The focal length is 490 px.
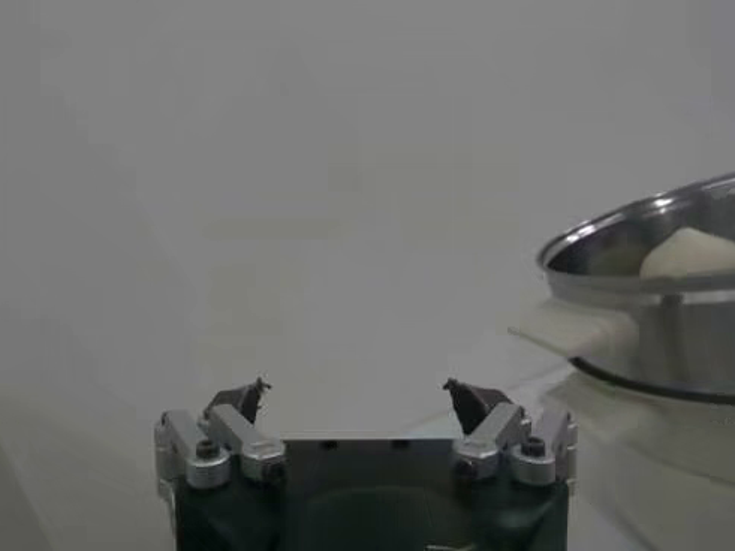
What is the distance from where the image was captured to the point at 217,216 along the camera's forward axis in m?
0.609

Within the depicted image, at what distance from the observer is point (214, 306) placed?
0.624m

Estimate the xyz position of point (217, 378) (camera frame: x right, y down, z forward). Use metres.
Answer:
(-0.199, 0.136, 0.638)

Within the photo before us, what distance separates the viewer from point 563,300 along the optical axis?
1.154 ft

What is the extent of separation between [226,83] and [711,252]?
1.722 ft

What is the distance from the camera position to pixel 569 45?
0.655m

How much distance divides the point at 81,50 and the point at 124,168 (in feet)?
0.471

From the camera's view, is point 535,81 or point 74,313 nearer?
point 74,313

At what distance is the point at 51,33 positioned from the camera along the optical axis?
546 millimetres

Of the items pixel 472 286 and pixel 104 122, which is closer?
pixel 104 122

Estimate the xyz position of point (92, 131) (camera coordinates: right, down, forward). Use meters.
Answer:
(-0.333, -0.174, 0.569)

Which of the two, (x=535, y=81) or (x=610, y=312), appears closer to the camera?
(x=610, y=312)

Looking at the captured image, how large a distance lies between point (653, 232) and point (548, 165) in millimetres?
232

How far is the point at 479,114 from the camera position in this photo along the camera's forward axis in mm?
649

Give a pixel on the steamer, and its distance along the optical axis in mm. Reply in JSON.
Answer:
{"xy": [701, 301], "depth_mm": 264}

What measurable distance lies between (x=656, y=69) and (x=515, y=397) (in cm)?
47.4

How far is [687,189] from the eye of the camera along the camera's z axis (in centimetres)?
47.2

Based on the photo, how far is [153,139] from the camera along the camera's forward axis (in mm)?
582
